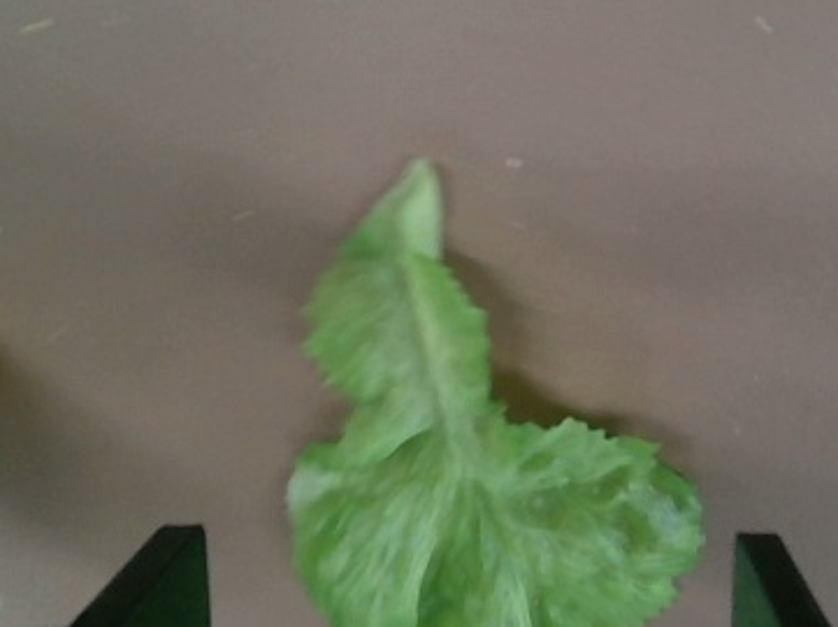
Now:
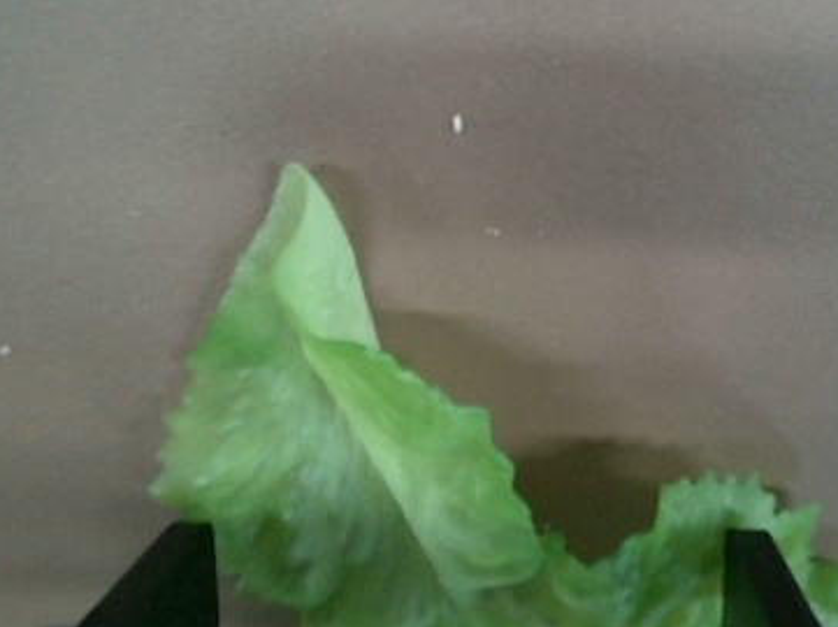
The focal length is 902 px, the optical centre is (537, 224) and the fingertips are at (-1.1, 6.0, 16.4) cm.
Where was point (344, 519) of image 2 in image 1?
[396, 355]
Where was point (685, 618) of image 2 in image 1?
[567, 467]
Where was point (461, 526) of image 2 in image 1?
[455, 373]
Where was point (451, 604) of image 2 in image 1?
[440, 418]
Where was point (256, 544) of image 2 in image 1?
[345, 358]
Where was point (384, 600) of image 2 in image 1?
[405, 406]
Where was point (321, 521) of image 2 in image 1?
[383, 353]
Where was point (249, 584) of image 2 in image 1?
[334, 380]
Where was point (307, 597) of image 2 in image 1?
[364, 394]
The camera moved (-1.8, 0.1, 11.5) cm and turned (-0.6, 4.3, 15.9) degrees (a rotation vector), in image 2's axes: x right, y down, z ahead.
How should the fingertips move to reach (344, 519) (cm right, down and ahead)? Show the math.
Match in image 1: (396, 355)
Lens distortion: small
With the camera's turn undone = (396, 355) rotated by (0.6, -4.3, -15.9) degrees = (368, 391)
Parallax in y = 391 - 519 = -128 px
Pixels from centre = 391 - 224 = 167 px
Depth = (focal length * move down - pixels from centre * move ahead) / parallax = (902 * 0.1 - 167 * 11.5) / (-128) = (90.2 - 1920.5) / (-128) = -1830.3 / (-128) = 14.3 cm
Right of the camera = (x - centre x) * depth / focal length = (344 - 537) * 14.3 / 902 = -3.1 cm
Down from the camera = (y - centre y) * depth / focal length = (519 - 224) * 14.3 / 902 = 4.7 cm
Offset = (right, down, depth) - fingertips = (-3.1, 4.7, 14.3) - (-1.1, 6.0, 16.4) = (-2.0, -1.3, -2.1) cm
Would closing now pinch that exact spot? maybe
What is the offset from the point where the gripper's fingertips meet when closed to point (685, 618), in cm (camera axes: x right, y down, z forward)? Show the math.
Match in image 1: (567, 467)
Lens distortion: small
With the camera's turn undone = (567, 467) rotated by (0.6, -4.3, -15.9) degrees = (564, 448)
Parallax in y = 448 - 618 = -170 px
Pixels from centre = 448 - 224 = 224 px
Depth = (focal length * move down - pixels from centre * move ahead) / parallax = (902 * 0.1 - 224 * 11.5) / (-170) = (90.2 - 2576) / (-170) = -2485.8 / (-170) = 14.6 cm
Right of the camera = (x - centre x) * depth / focal length = (685 - 537) * 14.6 / 902 = 2.4 cm
Down from the camera = (y - centre y) * depth / focal length = (618 - 224) * 14.6 / 902 = 6.4 cm
Offset = (right, down, depth) - fingertips = (2.4, 6.4, 14.6) - (-1.1, 6.0, 16.4) = (3.5, 0.4, -1.8) cm
Would closing now pinch that exact spot? maybe
